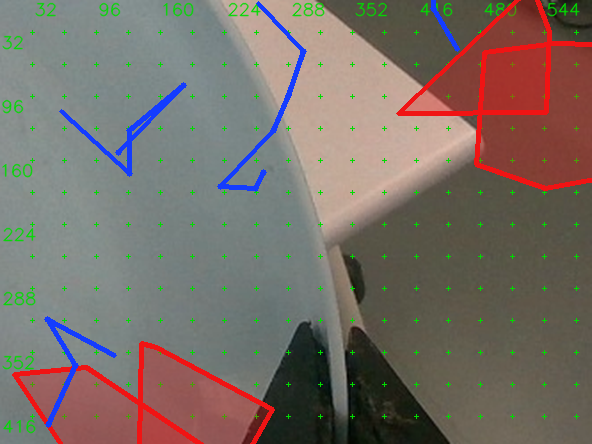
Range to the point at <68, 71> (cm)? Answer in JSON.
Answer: {"value_cm": 11.4}
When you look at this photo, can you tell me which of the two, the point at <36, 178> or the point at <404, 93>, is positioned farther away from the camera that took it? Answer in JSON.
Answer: {"value": "point at <404, 93>"}
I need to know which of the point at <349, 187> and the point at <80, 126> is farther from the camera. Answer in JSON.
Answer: {"value": "point at <349, 187>"}
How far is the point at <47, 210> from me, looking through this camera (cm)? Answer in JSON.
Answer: {"value_cm": 12.1}
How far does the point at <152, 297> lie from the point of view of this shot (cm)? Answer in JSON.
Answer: {"value_cm": 11.0}
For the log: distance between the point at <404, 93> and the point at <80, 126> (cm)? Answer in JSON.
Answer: {"value_cm": 43.2}
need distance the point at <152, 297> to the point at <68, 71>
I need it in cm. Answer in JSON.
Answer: {"value_cm": 4.0}
